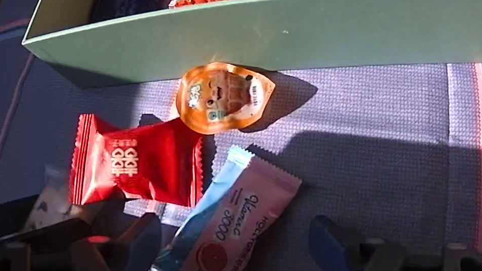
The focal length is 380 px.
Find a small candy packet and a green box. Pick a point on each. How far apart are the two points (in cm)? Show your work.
Small candy packet: pixel (208, 253), depth ≈ 16.7 cm
Green box: pixel (415, 24), depth ≈ 14.6 cm
Difference across the image ≈ 13.6 cm
Depth difference = 16.7 − 14.6 = 2.1 cm
Distance = √(difference across the image² + depth difference²) = √(13.6² + 2.1²) = 13.8 cm
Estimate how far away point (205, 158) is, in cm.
19.5
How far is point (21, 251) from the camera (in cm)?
7.8
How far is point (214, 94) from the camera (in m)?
0.186
